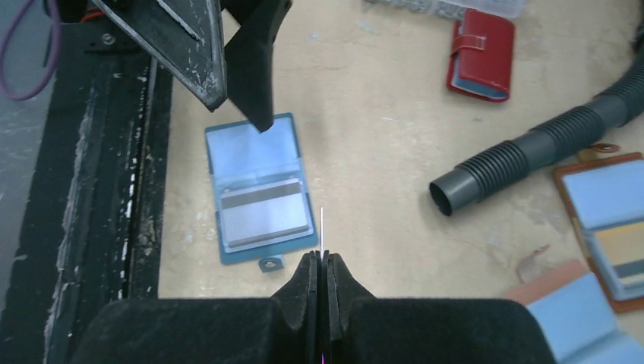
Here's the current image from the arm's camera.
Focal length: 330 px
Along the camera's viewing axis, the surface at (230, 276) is 0.342 metres out.
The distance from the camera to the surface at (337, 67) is 0.419 metres.
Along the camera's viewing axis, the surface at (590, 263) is 0.343 metres out.
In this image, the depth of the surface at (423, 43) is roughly 0.430 metres.
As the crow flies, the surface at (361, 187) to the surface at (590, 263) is 0.254 metres.
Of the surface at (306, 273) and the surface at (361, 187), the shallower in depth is the surface at (306, 273).
